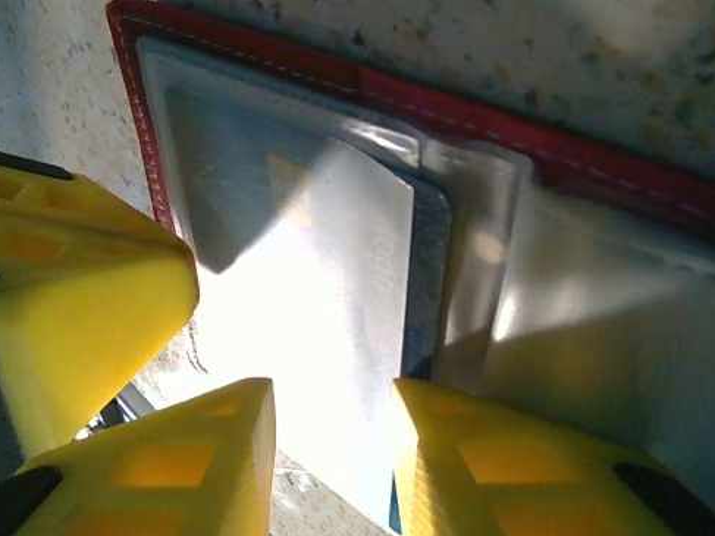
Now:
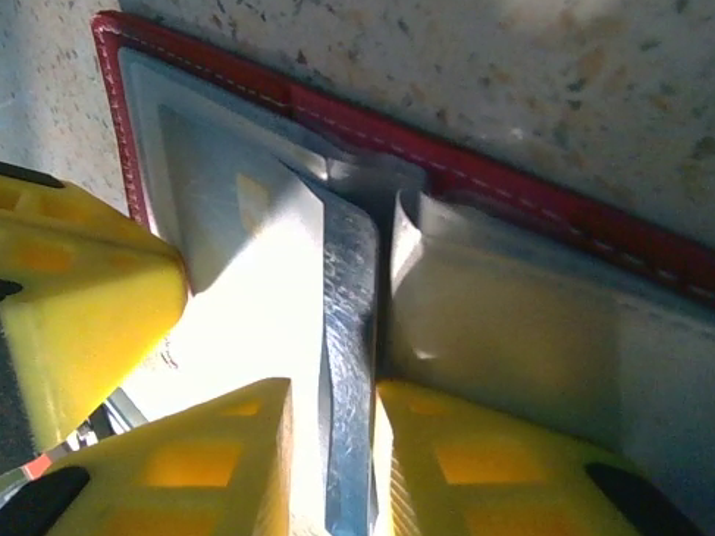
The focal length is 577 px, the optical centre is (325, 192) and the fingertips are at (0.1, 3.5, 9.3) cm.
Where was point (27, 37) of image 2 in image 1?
[34, 30]
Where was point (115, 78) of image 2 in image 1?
[134, 70]
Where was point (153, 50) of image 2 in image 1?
[181, 37]
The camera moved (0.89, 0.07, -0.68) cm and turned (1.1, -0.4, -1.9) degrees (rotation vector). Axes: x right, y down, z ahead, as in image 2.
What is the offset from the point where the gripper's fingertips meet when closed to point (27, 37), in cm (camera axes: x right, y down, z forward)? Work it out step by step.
In image 1: (34, 30)
Lens distortion: small
Without the rotation = (34, 30) rotated by (-1.1, 0.4, 1.9) degrees = (46, 33)
Disparity in x = 46 − 27 = 19 px
Pixels from centre = 46 − 325 = -279 px
Depth = (focal length × move right − pixels from centre × move ahead) ÷ disparity = (577 × 0.89 − (-279) × (-0.68)) ÷ 19 = (513.53 − 189.72) ÷ 19 = 323.81 ÷ 19 = 17.0 cm
Right of the camera = (x − centre x) × depth ÷ focal length = (27 − 325) × 17.0 ÷ 577 = -8.8 cm
Down from the camera = (y − centre y) × depth ÷ focal length = (37 − 192) × 17.0 ÷ 577 = -4.6 cm
From the fingertips = (right, down, depth) − fingertips = (-8.8, -4.6, 17.0) − (0.1, 3.5, 9.3) = (-8.9, -8.1, 7.7) cm
If I closed now, would that point be between the fingertips? no
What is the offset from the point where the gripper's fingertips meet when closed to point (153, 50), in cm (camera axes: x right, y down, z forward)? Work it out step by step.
In image 1: (181, 37)
Lens distortion: small
Without the rotation = (181, 37) rotated by (-1.1, 0.4, 1.9) degrees = (191, 44)
Disparity in x = 191 − 153 = 38 px
Pixels from centre = 191 − 325 = -134 px
Depth = (focal length × move right − pixels from centre × move ahead) ÷ disparity = (577 × 0.89 − (-134) × (-0.68)) ÷ 38 = (513.53 − 91.12) ÷ 38 = 422.41 ÷ 38 = 11.1 cm
Right of the camera = (x − centre x) × depth ÷ focal length = (153 − 325) × 11.1 ÷ 577 = -3.3 cm
Down from the camera = (y − centre y) × depth ÷ focal length = (50 − 192) × 11.1 ÷ 577 = -2.7 cm
From the fingertips = (right, down, depth) − fingertips = (-3.3, -2.7, 11.1) − (0.1, 3.5, 9.3) = (-3.4, -6.2, 1.8) cm
If I closed now, would that point be between the fingertips? no
